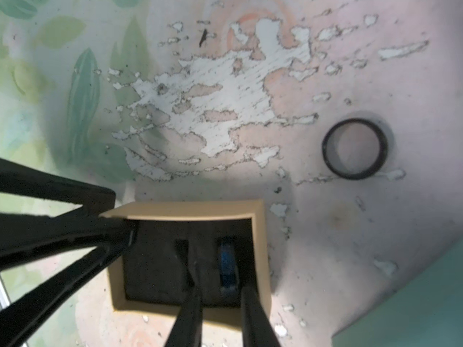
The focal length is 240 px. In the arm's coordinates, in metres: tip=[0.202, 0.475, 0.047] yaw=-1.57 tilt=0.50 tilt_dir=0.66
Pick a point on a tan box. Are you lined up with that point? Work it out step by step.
Tan box: pixel (260, 257)
Where the gripper would land: (231, 268)
Error right in the image ~ 0.014 m
Error up in the image ~ 0.009 m
Image right, in the arm's axes = (cos(yaw), sin(yaw)) = (cos(-1.57), sin(-1.57)) = (0.001, -1.000)
Image up, in the arm's axes = (-sin(yaw), cos(yaw)) = (1.000, 0.001)
Move = error right * image right + error up * image up = 0.014 * (0.001, -1.000) + 0.009 * (1.000, 0.001) = (0.009, -0.014) m
Target = tip + move = (0.202, 0.475) + (0.009, -0.014) = (0.211, 0.461) m
Length of the move = sqrt(0.009**2 + (-0.014)**2) = 0.017 m
Lined up (within 0.02 m)? 0.017 < 0.02, so yes
